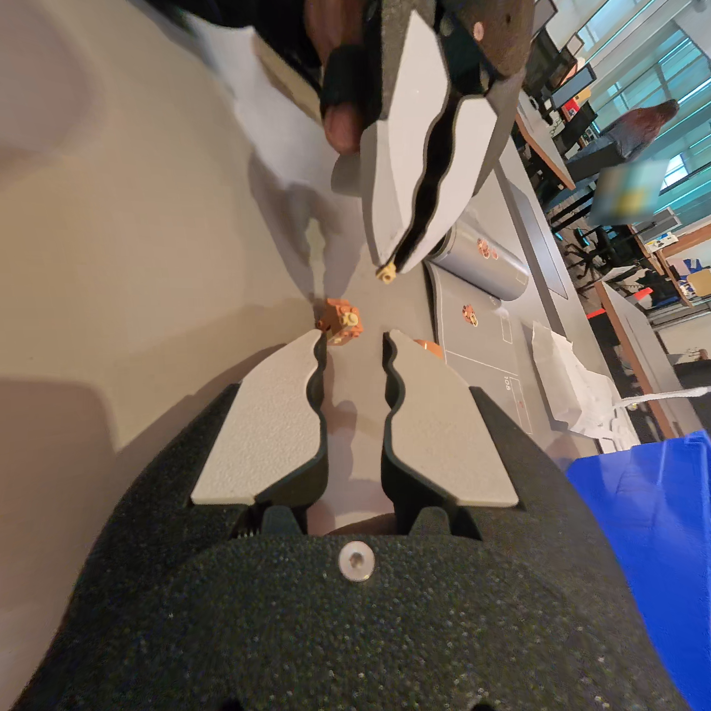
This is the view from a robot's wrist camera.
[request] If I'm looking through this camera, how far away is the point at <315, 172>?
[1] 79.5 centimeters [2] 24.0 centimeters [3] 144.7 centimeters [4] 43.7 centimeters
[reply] [2] 24.0 centimeters
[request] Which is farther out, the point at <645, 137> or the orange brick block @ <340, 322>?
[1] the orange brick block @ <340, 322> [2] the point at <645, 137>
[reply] [2] the point at <645, 137>
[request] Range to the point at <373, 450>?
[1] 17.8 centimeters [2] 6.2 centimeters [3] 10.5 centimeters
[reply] [1] 17.8 centimeters
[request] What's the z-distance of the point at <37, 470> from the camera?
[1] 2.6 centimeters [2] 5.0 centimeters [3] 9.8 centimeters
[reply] [3] 9.8 centimeters
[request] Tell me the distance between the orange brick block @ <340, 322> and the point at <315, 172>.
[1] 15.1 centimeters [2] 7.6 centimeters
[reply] [1] 15.1 centimeters
